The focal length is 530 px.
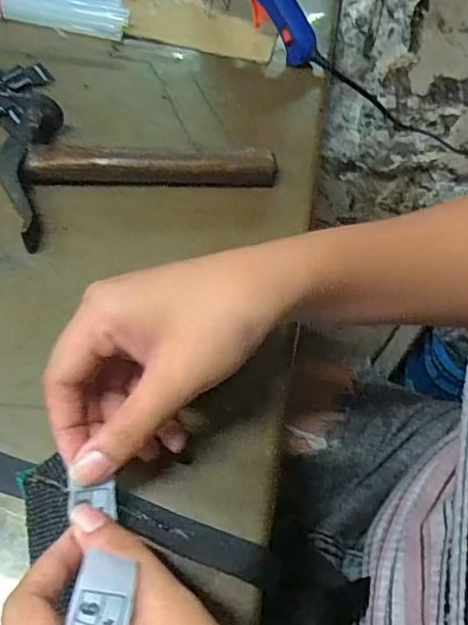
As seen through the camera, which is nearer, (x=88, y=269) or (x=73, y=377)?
(x=73, y=377)

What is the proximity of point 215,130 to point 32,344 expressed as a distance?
219 mm

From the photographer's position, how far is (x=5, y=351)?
0.292 meters

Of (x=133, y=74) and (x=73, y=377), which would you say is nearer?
(x=73, y=377)

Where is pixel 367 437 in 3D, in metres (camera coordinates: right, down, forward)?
(0.108, 0.101, 0.441)

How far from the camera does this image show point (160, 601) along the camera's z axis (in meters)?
0.180

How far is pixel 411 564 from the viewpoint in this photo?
25.3 centimetres

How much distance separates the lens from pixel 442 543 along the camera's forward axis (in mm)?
246

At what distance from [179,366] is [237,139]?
0.249m

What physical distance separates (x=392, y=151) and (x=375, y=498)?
0.374 meters

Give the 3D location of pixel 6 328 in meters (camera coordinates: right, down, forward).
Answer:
(-0.130, 0.009, 0.298)

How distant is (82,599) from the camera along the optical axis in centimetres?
17.1

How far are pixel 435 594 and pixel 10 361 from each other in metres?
0.236

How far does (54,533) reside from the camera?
9.49 inches

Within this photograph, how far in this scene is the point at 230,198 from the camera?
1.206 feet

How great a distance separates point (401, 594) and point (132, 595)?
136 mm

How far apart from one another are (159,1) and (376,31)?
220mm

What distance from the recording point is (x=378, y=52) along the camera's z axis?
0.528 metres

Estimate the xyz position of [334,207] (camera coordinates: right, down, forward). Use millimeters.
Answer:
(132, -139, 697)

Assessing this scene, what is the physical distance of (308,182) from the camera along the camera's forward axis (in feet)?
1.259

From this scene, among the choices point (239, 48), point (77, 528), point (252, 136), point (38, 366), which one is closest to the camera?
point (77, 528)

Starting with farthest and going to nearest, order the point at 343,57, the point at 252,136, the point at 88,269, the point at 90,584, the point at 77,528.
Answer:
the point at 343,57
the point at 252,136
the point at 88,269
the point at 77,528
the point at 90,584
